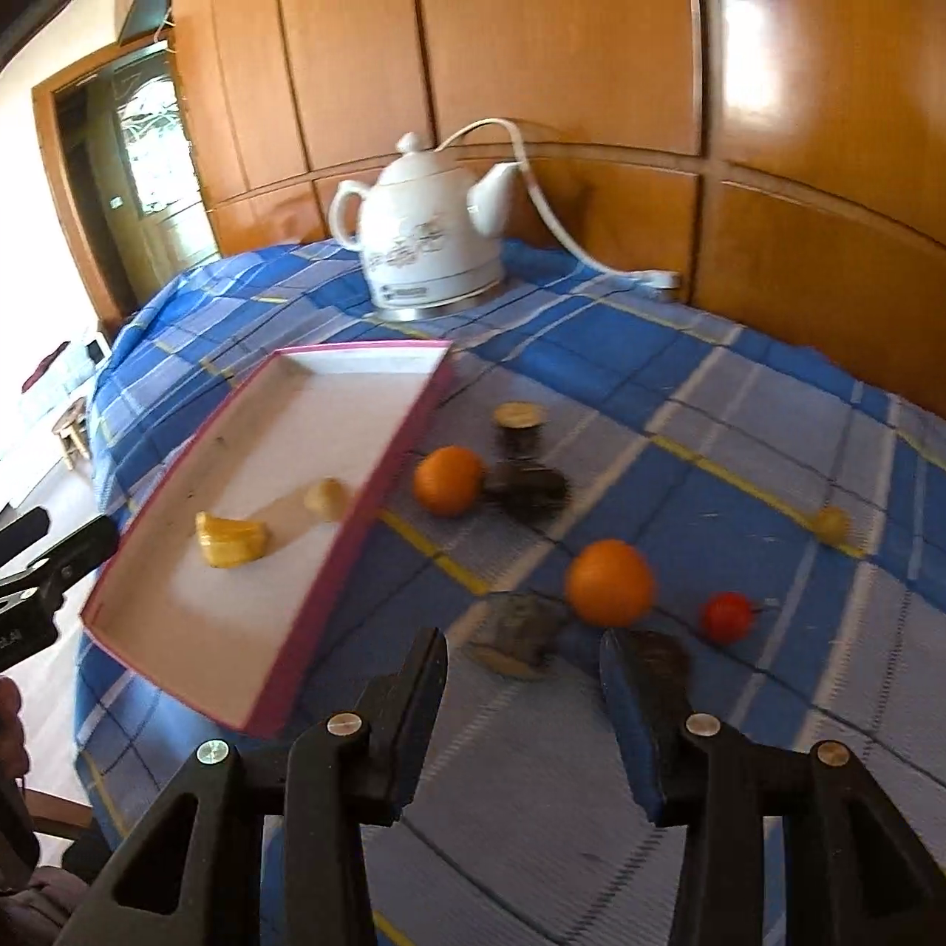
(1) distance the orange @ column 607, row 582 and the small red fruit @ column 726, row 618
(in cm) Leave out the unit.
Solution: 6.2
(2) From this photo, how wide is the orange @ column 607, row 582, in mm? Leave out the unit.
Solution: 39
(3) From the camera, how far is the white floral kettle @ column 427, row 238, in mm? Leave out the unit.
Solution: 365
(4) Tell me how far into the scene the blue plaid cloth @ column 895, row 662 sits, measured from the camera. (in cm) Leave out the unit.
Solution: 18.2
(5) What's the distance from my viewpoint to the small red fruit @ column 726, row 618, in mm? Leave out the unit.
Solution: 195
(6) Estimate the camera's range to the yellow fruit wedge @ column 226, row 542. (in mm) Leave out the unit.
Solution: 227
